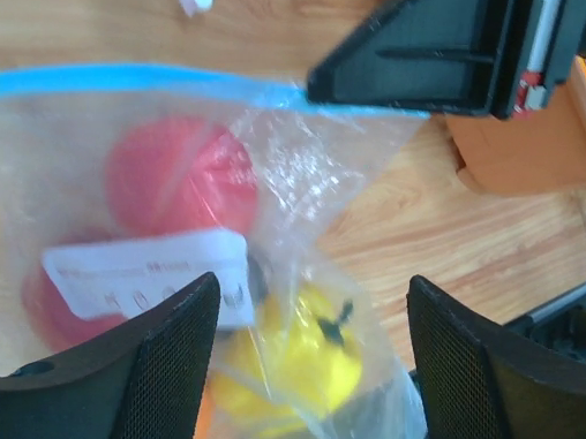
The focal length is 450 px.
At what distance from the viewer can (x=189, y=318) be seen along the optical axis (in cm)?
11.3

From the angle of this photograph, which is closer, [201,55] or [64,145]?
[64,145]

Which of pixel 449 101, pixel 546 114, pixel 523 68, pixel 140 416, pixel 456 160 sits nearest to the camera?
pixel 140 416

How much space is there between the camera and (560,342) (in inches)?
20.50

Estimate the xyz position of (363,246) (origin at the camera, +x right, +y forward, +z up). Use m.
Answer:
(0.066, 0.417, -0.025)

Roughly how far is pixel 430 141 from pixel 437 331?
0.40 m

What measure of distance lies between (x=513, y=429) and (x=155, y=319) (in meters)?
0.07

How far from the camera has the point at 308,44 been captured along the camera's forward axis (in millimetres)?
415

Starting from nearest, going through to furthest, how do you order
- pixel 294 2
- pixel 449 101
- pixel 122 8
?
pixel 449 101 → pixel 122 8 → pixel 294 2

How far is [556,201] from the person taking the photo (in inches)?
22.85

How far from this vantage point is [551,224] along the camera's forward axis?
0.57 m

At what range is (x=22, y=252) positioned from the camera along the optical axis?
288mm

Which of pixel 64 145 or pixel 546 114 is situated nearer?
pixel 64 145

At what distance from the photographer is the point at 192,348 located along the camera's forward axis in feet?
0.38

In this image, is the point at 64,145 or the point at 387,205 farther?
the point at 387,205

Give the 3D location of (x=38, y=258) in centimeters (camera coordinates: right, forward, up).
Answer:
(-16.1, 29.2, -2.5)

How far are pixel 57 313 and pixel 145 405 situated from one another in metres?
0.24

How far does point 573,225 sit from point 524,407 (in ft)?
2.08

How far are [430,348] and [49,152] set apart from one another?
282 millimetres

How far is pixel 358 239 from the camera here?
1.360 ft

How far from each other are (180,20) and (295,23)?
0.353ft

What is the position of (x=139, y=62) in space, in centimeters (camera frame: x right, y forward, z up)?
(-11.4, 33.8, 11.6)

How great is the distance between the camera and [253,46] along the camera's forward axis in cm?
38.7
